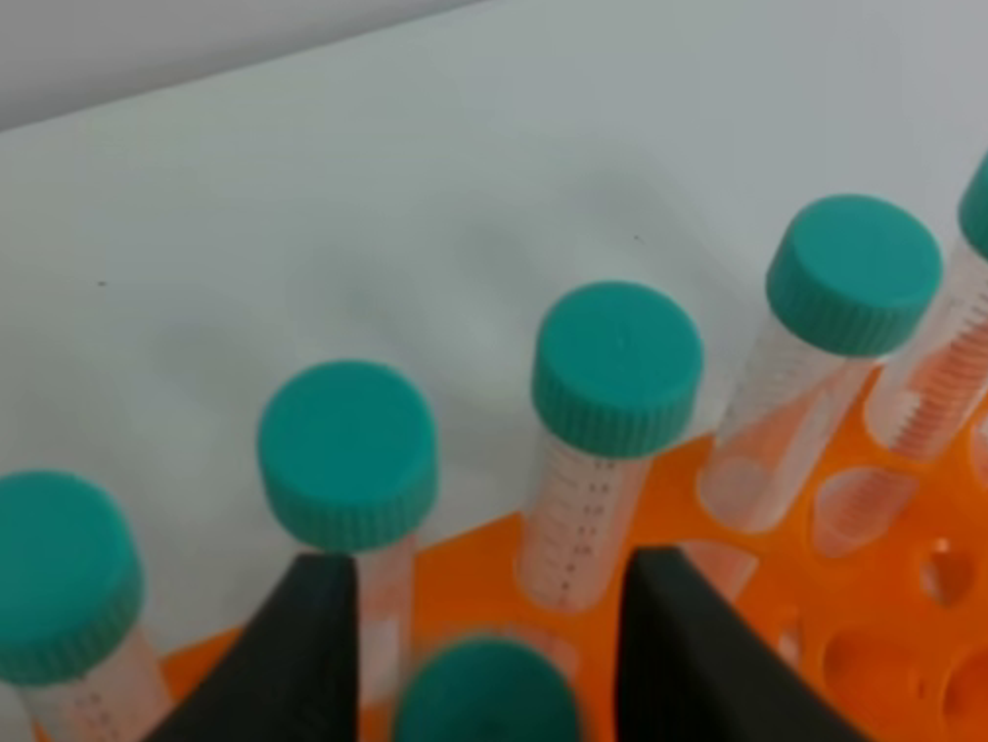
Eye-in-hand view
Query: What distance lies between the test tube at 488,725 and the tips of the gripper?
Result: 0.7 in
